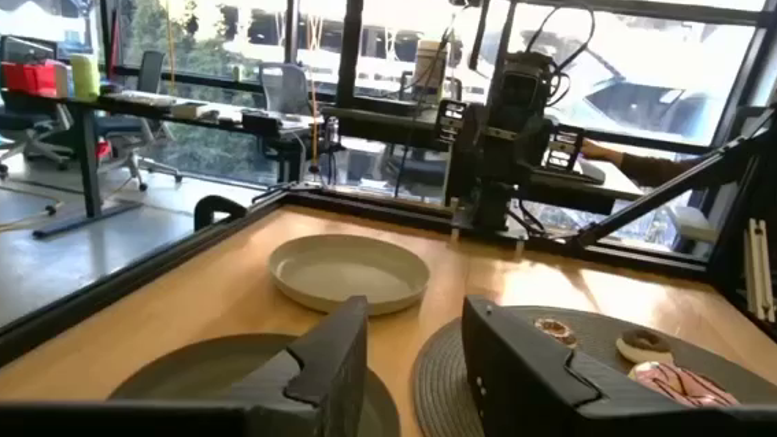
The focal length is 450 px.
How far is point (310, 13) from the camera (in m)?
3.06
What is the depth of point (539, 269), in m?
0.65
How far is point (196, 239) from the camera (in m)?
0.57
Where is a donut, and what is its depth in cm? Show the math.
Position in the image: (643, 348)
Edge pixels: (617, 347), (669, 345)
Apparent size = √((669 - 617)² + (347 - 345)²) = 52 px
Real size ≈ 5.0 cm
Depth = focal length · real size / apparent size = 450 · 5.0 / 52 = 43.3 cm
